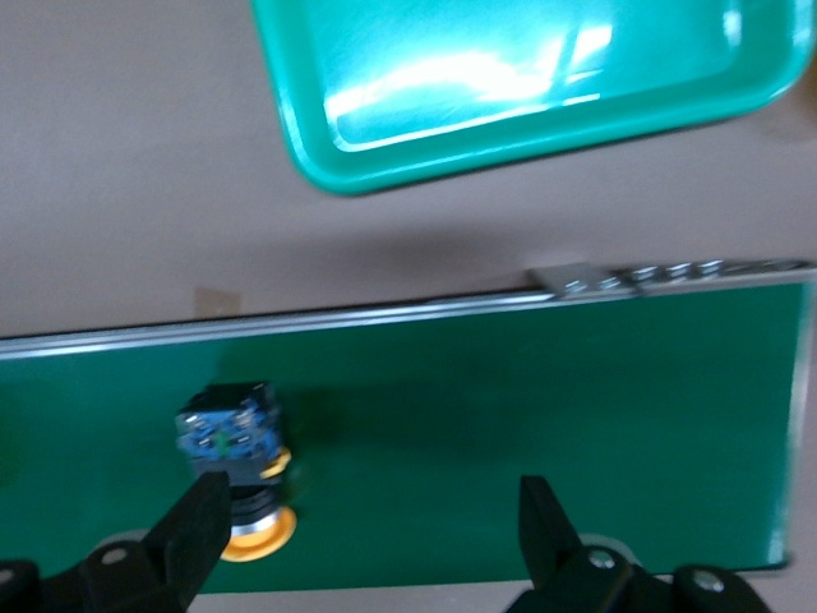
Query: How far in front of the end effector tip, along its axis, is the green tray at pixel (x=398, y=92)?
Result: ~11.7 centimeters.
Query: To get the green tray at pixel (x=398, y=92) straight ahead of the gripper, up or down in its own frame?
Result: Up.
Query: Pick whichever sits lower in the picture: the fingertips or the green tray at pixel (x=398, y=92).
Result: The fingertips.
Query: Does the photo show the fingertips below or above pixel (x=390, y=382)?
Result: Below.
